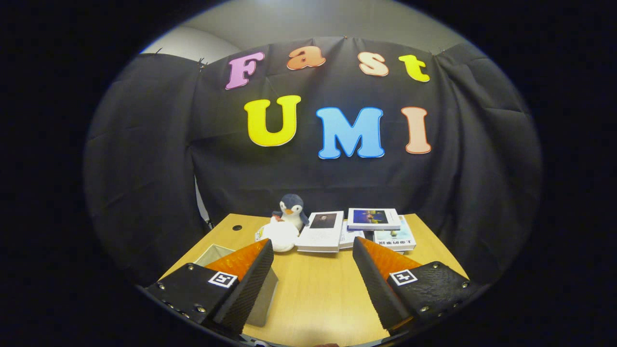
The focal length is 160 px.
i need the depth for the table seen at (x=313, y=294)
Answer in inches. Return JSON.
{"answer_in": 14.4}
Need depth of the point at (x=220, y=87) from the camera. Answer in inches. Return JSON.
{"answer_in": 29.1}
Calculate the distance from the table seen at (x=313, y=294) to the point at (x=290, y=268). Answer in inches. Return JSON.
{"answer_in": 5.9}
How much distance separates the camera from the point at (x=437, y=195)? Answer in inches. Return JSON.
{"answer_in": 28.8}
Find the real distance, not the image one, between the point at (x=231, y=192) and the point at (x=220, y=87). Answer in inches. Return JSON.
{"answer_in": 32.3}
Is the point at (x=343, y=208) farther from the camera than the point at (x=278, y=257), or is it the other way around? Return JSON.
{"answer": "point at (x=343, y=208)"}
